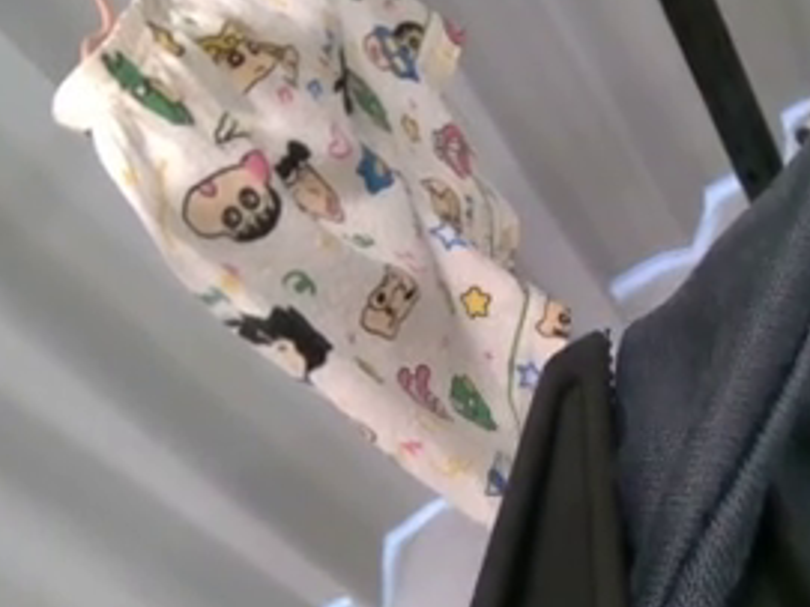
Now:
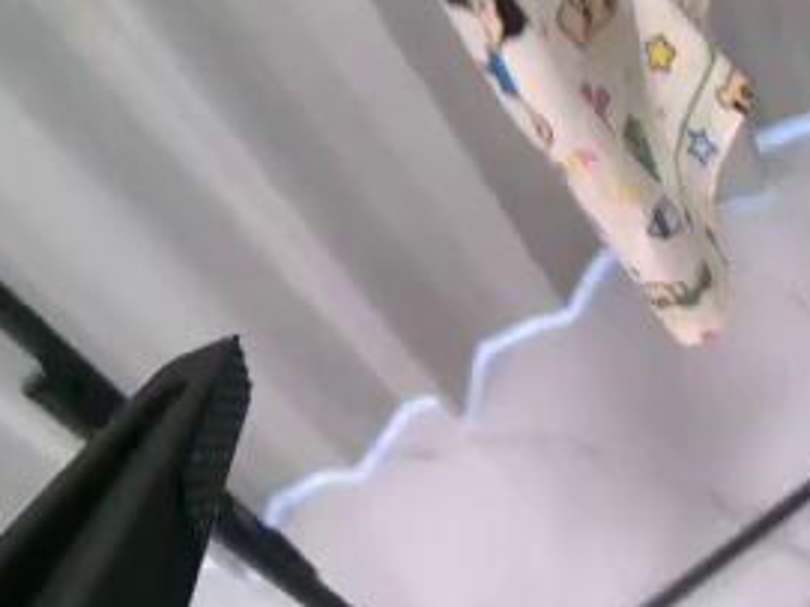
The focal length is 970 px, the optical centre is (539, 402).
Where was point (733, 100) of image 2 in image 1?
[553, 328]
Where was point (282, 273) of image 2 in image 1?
[173, 511]
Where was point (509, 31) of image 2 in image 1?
[312, 363]
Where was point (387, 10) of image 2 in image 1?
hidden
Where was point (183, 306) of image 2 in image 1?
[77, 565]
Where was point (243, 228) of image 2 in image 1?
[126, 477]
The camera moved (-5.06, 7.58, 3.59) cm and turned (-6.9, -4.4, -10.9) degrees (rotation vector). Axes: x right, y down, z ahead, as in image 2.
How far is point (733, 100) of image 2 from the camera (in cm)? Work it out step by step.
In image 1: (553, 328)
Lens distortion: small
Corrected for the turn = (553, 328) rotated by (6.9, 4.4, 10.9) degrees = (654, 220)
Shift in y = 220 - 100 = 120 px
Pixels from centre = 220 - 402 = -182 px
Depth = (focal length × move down - pixels from centre × move ahead) / shift = (970 × 7.58 - (-182) × 3.59) / 120 = (7352.6 - (-653.38)) / 120 = 8005.98 / 120 = 66.7 cm
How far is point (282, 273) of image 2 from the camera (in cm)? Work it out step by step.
In image 1: (173, 511)
Lens distortion: small
Corrected for the turn = (173, 511) rotated by (6.9, 4.4, 10.9) degrees = (254, 331)
Shift in y = 331 - 273 = 58 px
Pixels from centre = 331 - 402 = -71 px
Depth = (focal length × move down - pixels from centre × move ahead) / shift = (970 × 7.58 - (-71) × 3.59) / 58 = (7352.6 - (-254.89)) / 58 = 7607.49 / 58 = 131.2 cm
